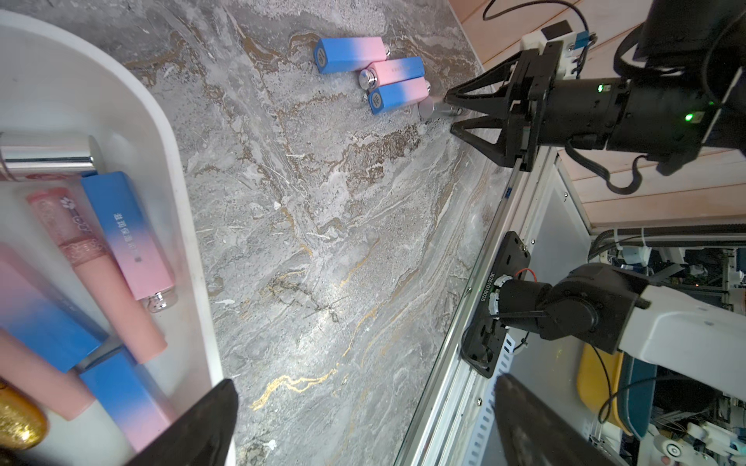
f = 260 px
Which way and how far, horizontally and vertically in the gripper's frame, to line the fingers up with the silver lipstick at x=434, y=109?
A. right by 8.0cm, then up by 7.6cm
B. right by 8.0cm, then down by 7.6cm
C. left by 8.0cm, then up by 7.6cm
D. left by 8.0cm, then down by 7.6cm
A
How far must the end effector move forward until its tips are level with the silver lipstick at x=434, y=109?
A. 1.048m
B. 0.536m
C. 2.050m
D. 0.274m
D
